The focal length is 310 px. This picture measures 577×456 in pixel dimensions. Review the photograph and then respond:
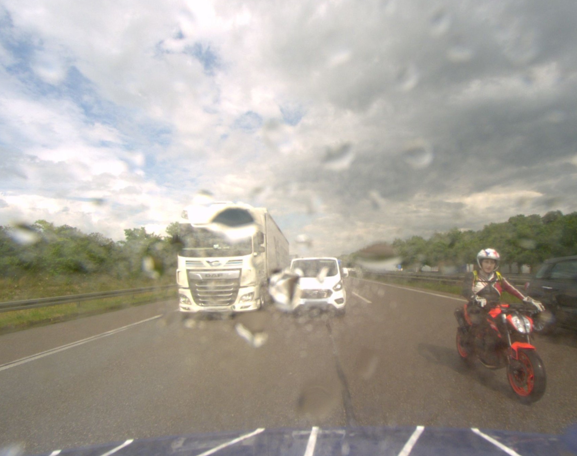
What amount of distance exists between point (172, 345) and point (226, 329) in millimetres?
1952

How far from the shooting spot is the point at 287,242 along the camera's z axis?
24.1 metres

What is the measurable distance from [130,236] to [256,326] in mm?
32453

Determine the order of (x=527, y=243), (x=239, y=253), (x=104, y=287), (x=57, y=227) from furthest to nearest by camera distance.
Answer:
1. (x=527, y=243)
2. (x=57, y=227)
3. (x=104, y=287)
4. (x=239, y=253)

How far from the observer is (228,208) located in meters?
10.4

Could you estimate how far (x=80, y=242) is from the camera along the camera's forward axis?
1024 inches

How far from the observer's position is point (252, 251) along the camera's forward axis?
9915 mm

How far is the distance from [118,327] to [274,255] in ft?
22.1

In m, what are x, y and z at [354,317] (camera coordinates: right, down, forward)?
(2.22, 2.94, 9.79)

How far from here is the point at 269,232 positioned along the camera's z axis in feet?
44.2

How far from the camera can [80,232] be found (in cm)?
2819

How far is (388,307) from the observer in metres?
11.7

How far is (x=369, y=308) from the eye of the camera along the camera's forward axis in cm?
1184

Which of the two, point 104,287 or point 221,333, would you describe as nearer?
point 221,333

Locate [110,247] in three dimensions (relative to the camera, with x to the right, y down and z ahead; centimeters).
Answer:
(-1636, 197, 3069)

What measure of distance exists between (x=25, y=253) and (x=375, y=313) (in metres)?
21.6

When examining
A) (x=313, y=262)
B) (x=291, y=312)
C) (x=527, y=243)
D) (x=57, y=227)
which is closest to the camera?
(x=291, y=312)

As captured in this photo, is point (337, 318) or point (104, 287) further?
point (104, 287)

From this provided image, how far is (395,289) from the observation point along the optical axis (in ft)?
68.4

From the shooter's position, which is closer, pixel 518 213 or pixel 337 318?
pixel 337 318

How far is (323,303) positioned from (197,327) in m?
3.95

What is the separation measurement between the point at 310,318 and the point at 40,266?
2090 cm

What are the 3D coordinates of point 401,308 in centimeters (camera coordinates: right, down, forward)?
(439, 308, 1131)
